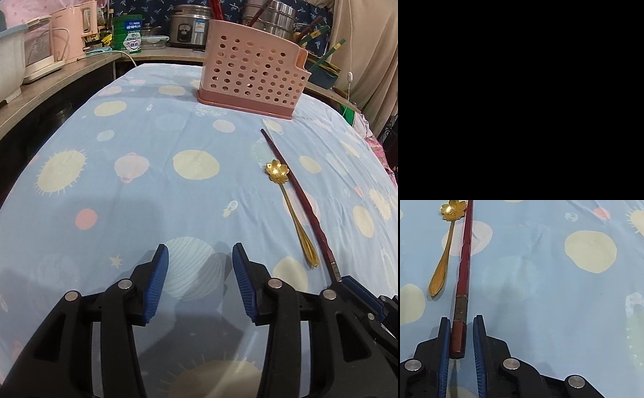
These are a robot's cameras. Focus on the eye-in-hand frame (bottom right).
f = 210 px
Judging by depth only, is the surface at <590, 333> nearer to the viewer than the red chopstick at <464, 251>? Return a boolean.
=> true
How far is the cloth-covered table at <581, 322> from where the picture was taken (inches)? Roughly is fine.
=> Around 5 in.
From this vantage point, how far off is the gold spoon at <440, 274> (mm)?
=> 145 mm or so.
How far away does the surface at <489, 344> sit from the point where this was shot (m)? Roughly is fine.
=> It's about 0.10 m away.
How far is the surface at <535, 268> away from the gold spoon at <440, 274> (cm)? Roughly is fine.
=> It's about 7 cm.
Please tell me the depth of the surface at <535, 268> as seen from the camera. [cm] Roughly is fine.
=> 15 cm from the camera.
